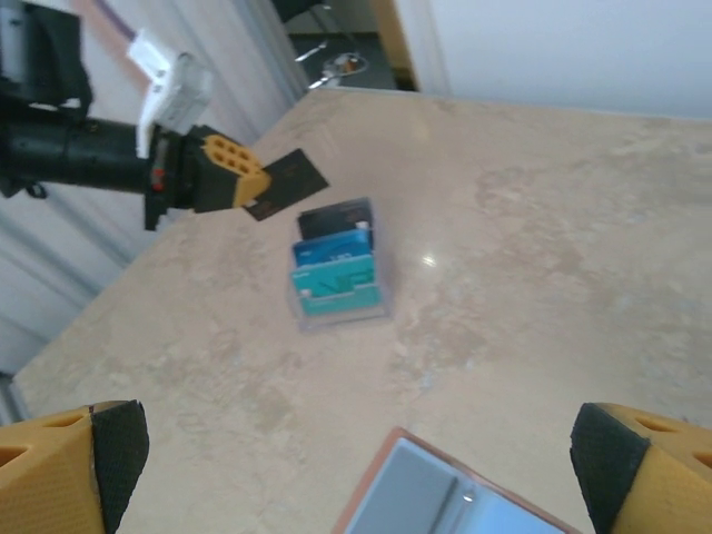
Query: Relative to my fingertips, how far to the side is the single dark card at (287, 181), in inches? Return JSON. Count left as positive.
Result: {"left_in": 2.6}
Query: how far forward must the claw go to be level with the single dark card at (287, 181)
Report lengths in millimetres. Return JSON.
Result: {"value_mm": 327}
